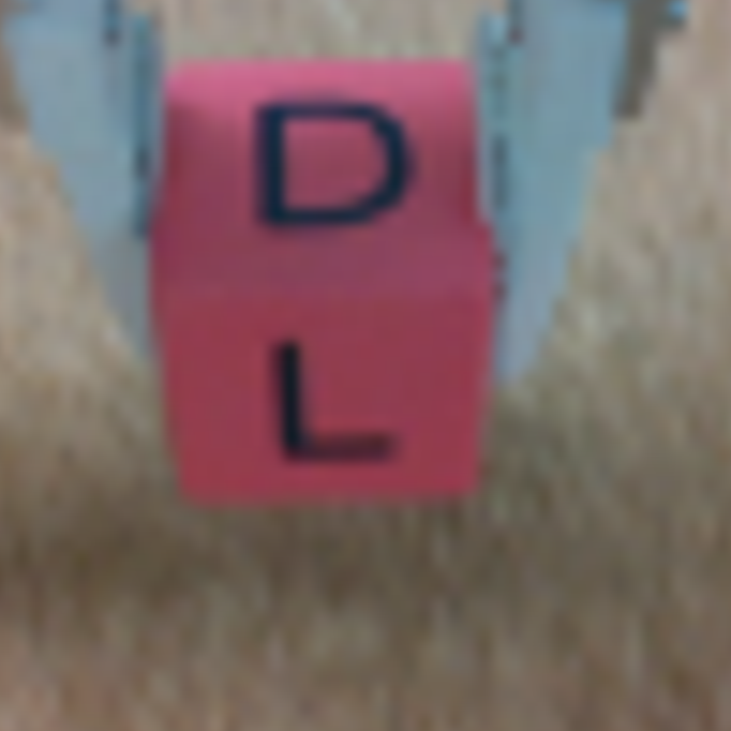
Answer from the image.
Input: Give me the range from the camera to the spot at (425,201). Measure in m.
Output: 0.170
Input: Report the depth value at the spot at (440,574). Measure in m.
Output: 0.194
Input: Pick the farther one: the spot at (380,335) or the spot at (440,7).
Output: spot at (440,7)
